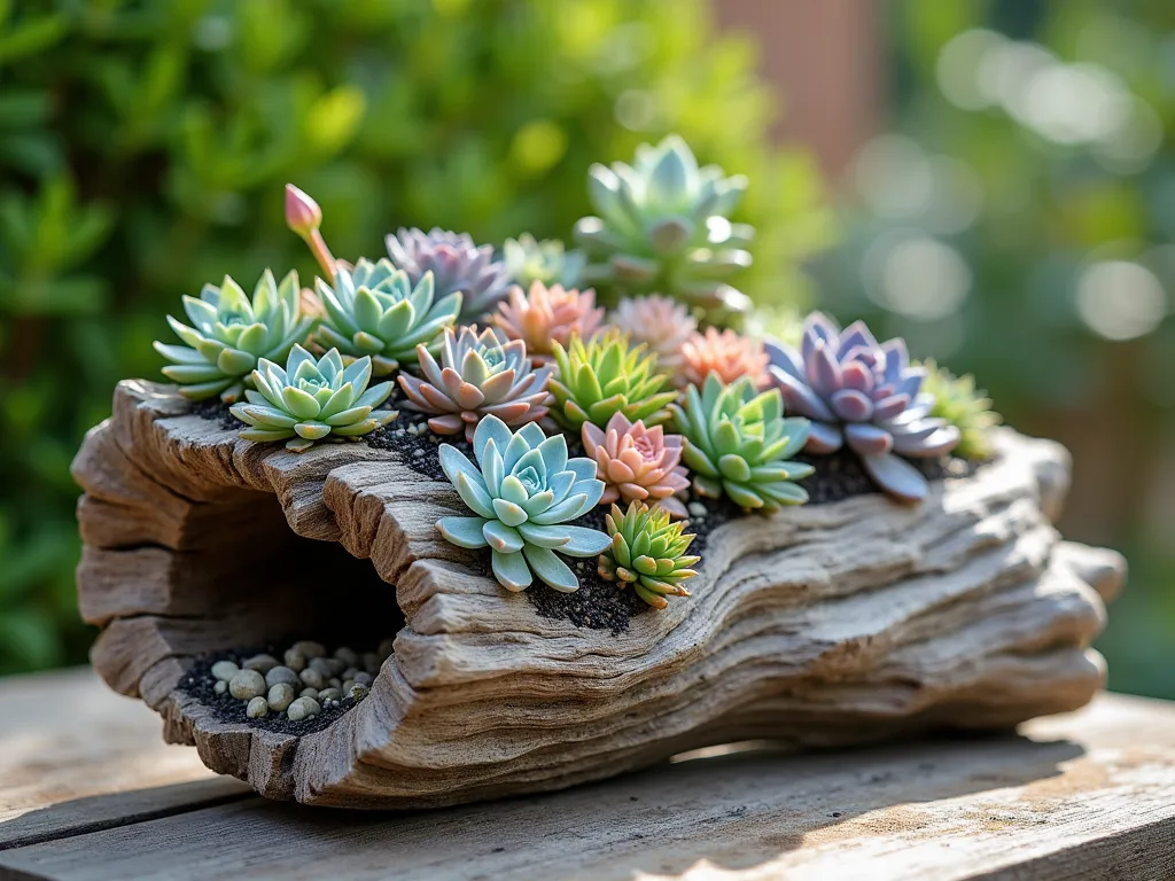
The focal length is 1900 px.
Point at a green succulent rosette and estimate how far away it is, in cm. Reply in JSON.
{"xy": [667, 227], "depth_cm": 87.0}
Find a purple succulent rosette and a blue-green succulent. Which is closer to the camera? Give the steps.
Purple succulent rosette: pixel (863, 402), depth ≈ 83.9 cm
Blue-green succulent: pixel (524, 503), depth ≈ 71.1 cm
Compare the depths: 71.1 < 83.9
Closer to the camera: blue-green succulent
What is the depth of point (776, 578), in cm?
80.4
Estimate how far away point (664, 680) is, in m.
0.767
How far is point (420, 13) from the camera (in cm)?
116.4
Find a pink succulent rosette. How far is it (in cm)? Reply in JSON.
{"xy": [547, 317], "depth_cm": 80.8}
